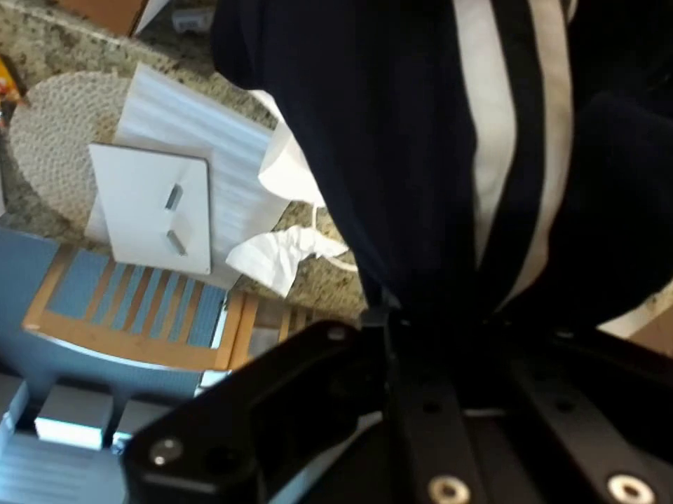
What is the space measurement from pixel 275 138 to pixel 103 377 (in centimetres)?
312.1

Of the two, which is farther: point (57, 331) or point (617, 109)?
point (57, 331)

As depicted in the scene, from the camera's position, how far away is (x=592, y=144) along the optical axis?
128mm

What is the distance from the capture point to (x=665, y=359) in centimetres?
11.3

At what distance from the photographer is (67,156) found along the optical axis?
882 mm

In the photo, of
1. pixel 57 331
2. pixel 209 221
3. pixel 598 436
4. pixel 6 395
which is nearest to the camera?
pixel 598 436

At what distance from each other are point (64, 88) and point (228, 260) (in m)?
0.42

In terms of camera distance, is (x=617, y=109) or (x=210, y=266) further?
(x=210, y=266)

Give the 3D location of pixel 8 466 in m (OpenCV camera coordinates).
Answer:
(-2.087, 1.366, 3.218)

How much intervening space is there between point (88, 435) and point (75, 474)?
0.930 ft

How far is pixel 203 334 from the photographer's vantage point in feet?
4.26

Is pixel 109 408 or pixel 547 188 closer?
pixel 547 188

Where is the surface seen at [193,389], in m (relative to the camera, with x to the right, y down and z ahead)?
(-0.932, 0.896, 3.316)

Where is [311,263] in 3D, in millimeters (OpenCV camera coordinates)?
(-54, 25, 1096)

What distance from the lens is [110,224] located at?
0.98 meters

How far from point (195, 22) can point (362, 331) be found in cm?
80.9

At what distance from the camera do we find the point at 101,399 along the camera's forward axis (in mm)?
3380

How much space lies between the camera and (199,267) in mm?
1066

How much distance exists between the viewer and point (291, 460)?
0.362ft

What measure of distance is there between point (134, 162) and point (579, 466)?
0.91m

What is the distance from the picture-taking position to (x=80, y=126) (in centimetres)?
83.8

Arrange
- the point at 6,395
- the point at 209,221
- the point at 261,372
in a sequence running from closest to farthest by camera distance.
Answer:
the point at 261,372 < the point at 209,221 < the point at 6,395

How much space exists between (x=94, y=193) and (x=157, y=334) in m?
0.45
